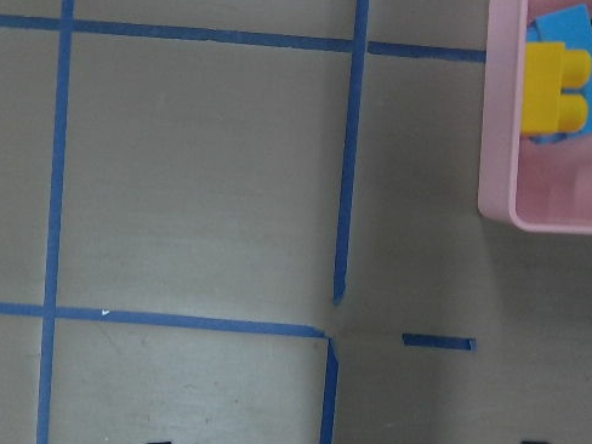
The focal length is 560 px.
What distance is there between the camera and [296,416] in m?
0.468

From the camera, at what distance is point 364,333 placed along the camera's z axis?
46.5 centimetres

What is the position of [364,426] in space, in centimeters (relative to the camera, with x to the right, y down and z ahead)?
(5.8, 17.2, 46.5)

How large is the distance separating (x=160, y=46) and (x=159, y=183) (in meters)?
0.112

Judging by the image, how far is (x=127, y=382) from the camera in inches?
18.62

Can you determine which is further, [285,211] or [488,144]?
[285,211]

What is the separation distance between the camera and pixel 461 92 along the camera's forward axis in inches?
18.16

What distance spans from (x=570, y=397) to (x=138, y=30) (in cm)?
46.9

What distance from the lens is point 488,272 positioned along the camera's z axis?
0.461 meters

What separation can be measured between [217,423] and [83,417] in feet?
0.377

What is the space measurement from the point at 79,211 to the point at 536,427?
0.423 m

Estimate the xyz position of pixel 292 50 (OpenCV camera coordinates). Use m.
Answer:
(-0.002, -0.140, 0.467)

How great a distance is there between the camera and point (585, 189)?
1.495 feet

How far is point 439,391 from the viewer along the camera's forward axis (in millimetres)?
463

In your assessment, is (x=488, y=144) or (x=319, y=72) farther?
(x=319, y=72)

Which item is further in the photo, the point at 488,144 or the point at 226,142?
the point at 226,142

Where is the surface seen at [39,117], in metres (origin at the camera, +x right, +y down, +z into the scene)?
(-0.212, -0.087, 0.474)

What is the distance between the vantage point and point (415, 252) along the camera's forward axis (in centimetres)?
46.3

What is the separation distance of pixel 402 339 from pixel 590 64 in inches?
9.81

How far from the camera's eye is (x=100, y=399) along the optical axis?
474 mm

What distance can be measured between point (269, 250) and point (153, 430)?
18.2 centimetres
